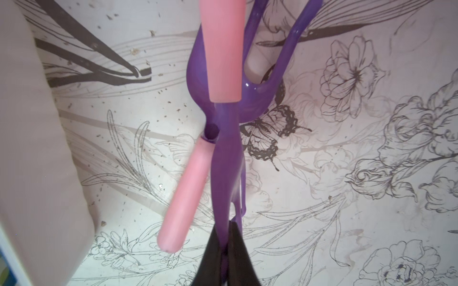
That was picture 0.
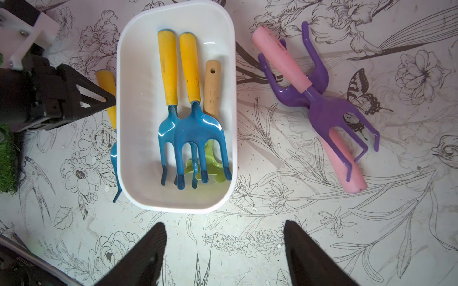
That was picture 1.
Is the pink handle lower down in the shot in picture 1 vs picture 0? no
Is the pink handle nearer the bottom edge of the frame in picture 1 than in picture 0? no
